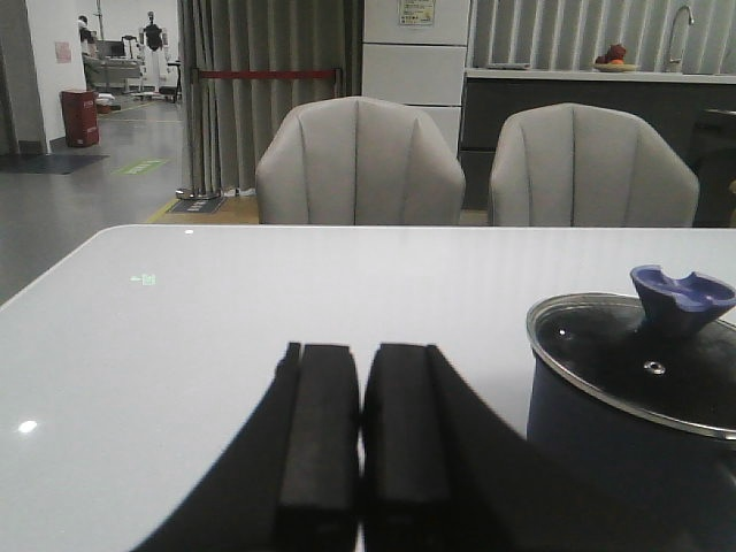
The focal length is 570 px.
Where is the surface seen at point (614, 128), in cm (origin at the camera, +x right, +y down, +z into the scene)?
(58.7, -29.7, 136.3)

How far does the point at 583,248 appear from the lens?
2.776 ft

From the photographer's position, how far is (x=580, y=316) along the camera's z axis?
39.8 centimetres

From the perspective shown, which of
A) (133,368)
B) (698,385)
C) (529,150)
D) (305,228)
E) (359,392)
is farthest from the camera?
(529,150)

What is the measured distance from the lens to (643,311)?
15.26 inches

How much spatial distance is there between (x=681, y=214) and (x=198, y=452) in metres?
1.236

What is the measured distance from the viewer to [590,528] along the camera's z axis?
68 millimetres

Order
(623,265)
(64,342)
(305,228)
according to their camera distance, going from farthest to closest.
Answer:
1. (305,228)
2. (623,265)
3. (64,342)

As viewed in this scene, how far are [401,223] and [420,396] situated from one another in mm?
1232

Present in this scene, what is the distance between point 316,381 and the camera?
0.352ft

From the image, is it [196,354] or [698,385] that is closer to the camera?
[698,385]

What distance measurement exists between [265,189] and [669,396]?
3.236 feet

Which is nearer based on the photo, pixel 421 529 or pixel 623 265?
pixel 421 529

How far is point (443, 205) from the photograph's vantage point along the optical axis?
4.170ft

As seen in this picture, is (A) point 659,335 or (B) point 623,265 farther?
(B) point 623,265

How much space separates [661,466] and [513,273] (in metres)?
0.447

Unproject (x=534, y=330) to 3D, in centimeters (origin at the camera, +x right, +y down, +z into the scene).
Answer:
(11.1, 5.2, 38.0)

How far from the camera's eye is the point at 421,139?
1.306 metres

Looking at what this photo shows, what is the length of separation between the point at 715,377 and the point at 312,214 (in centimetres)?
104.8

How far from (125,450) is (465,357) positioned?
0.965ft

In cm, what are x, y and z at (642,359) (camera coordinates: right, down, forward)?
(16.1, 6.3, 33.7)

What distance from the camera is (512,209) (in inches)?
50.11

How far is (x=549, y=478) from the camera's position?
3.09 inches
